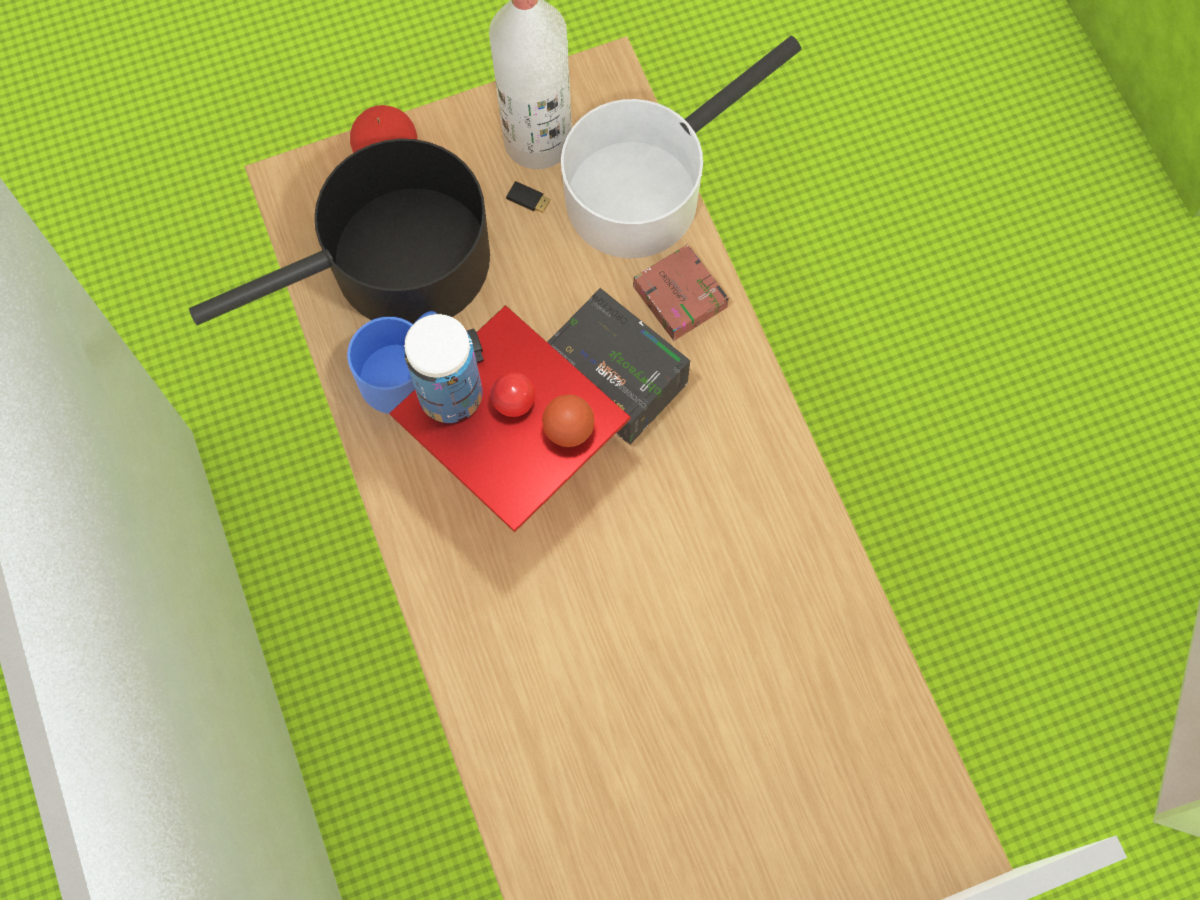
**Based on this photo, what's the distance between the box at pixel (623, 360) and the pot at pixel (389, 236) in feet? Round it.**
1 foot.

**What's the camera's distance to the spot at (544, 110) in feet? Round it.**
6 feet.

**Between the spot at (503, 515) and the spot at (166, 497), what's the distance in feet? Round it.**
2 feet.

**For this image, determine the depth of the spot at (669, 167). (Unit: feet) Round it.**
6 feet.

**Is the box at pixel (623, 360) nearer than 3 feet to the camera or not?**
No.

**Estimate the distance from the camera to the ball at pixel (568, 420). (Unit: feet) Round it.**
5 feet.

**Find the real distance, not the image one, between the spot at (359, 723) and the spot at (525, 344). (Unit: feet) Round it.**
3 feet.

